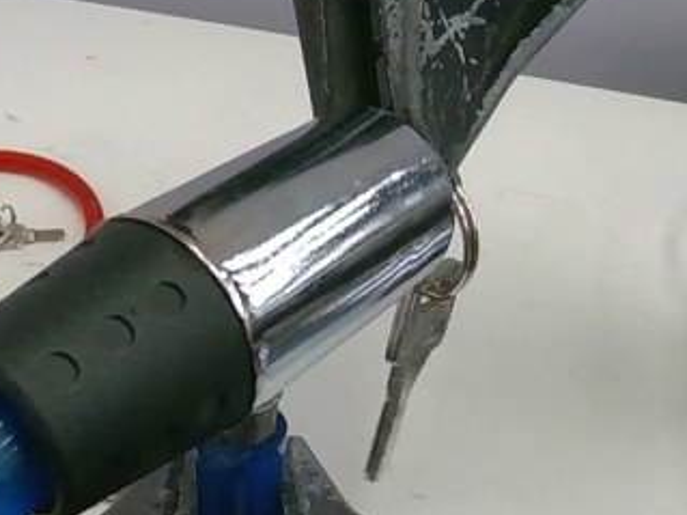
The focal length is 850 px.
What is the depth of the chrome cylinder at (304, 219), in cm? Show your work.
True size: about 2.3 cm
Opposite edges: (257, 151), (373, 317)
Size in pixels = sqrt((373 - 257)^2 + (317 - 151)^2) = 203 px
Distance from the camera = focal length * true size / size in pixels = 850 * 2.3 / 203 = 9.6 cm
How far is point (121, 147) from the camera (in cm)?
56.8
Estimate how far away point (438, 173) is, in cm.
9.8
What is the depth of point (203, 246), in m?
0.084
